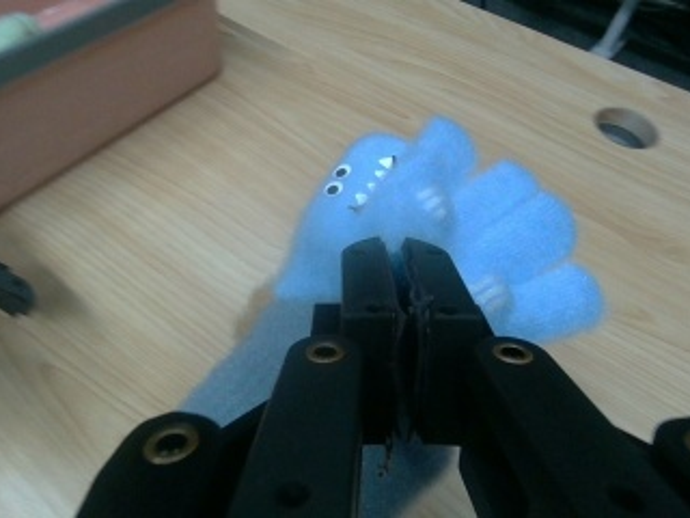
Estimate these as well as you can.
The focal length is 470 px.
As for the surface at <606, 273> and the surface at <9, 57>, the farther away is the surface at <606, 273>.
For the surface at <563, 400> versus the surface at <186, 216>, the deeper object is the surface at <186, 216>.
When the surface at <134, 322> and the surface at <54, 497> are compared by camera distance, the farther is the surface at <134, 322>.
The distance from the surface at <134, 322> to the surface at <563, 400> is 9.3 inches.
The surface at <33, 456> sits 8.3 inches from the camera.
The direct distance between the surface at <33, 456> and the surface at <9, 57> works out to 7.7 inches.
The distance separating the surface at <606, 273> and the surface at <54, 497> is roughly 12.4 inches.
